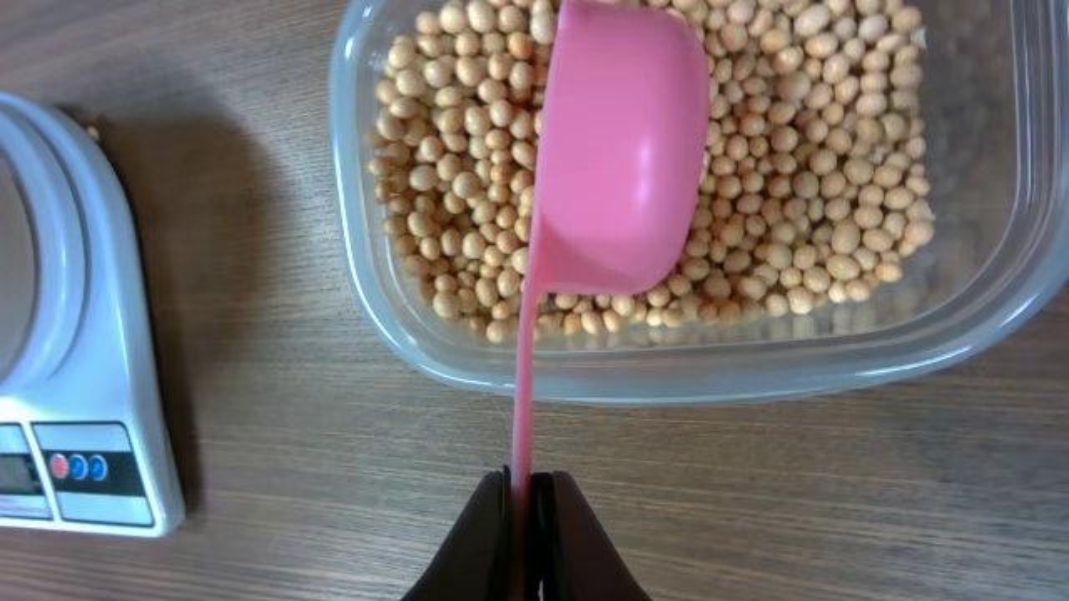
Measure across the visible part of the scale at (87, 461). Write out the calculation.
Physical size ≈ 19.3 cm
Edge pixels: (91, 141), (91, 531)
Apparent size = 531 − 141 = 390 px
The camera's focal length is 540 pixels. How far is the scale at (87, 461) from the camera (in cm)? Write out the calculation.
Distance = focal length × physical size / apparent size = 540 × 19.3 / 390 = 26.7 cm
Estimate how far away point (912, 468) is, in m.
0.172
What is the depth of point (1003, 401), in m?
0.163
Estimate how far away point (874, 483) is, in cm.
17.5
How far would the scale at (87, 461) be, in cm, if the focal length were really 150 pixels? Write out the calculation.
Distance = focal length × physical size / apparent size = 150 × 19.3 / 390 = 7.4 cm
